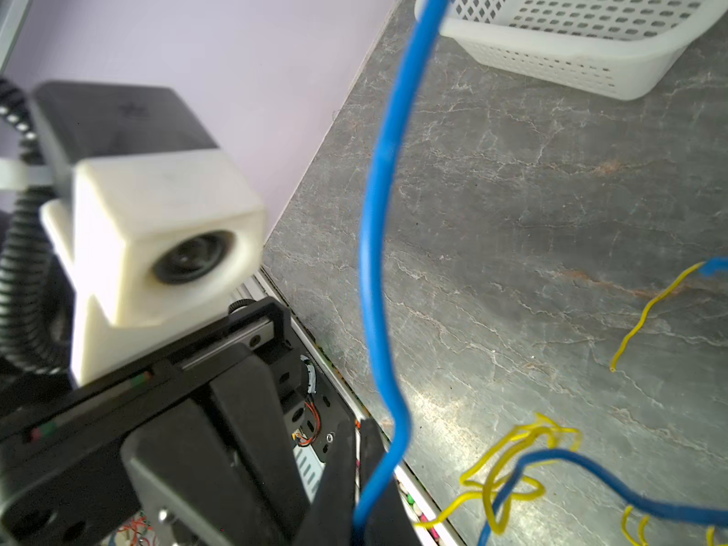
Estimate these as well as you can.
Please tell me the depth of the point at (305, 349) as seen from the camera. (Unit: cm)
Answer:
In this image, the depth of the point at (305, 349) is roughly 45.6 centimeters.
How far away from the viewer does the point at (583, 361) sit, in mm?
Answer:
The distance from the camera to the point at (583, 361) is 270 millimeters.
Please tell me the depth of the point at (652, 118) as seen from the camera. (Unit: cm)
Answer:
The depth of the point at (652, 118) is 27.8 centimeters.
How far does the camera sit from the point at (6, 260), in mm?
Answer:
From the lens, the point at (6, 260) is about 83 millimeters away.
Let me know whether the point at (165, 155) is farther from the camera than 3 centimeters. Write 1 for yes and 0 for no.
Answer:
1
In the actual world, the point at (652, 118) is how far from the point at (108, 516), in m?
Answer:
A string stretched from the point at (652, 118) to the point at (108, 516) would measure 0.437 meters.
